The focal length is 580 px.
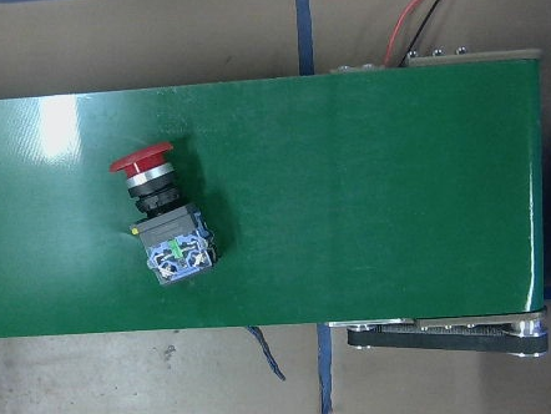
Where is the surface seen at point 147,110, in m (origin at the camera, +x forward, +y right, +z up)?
(0.354, -0.077, 0.058)

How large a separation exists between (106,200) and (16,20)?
0.543ft

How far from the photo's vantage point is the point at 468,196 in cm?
34.4

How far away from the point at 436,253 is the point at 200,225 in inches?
5.65

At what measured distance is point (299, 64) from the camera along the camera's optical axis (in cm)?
41.2

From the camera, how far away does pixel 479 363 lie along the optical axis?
420 mm

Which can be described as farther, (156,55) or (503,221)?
(156,55)

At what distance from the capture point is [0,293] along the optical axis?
0.368 metres

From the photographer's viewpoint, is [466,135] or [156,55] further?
[156,55]

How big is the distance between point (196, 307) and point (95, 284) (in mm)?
65

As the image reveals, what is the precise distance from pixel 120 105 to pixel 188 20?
0.322 feet

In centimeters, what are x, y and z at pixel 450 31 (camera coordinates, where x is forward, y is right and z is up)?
(40.3, 12.1, 12.1)

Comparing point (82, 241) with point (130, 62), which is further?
point (130, 62)

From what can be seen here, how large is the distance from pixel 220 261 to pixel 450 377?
0.200m

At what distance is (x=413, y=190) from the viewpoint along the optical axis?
346 millimetres

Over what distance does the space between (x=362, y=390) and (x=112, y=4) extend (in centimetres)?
33.4

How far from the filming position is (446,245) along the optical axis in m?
0.346

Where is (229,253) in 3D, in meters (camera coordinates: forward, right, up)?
(0.356, -0.028, -0.029)

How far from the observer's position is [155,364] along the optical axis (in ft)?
1.431

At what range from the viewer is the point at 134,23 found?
1.373 feet

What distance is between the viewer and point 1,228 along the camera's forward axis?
365mm
